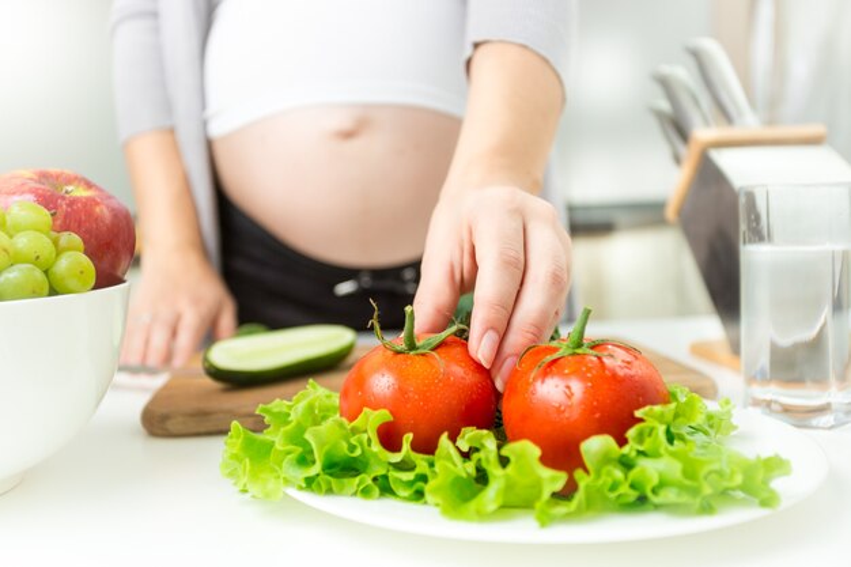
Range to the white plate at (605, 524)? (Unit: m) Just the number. 0.569
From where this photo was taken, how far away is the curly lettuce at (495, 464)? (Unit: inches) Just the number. 23.3
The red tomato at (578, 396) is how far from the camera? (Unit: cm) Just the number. 61.1
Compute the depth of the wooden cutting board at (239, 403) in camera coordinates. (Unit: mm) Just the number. 821
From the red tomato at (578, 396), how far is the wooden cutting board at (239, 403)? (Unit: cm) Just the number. 27.8
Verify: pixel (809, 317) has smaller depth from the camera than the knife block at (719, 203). Yep
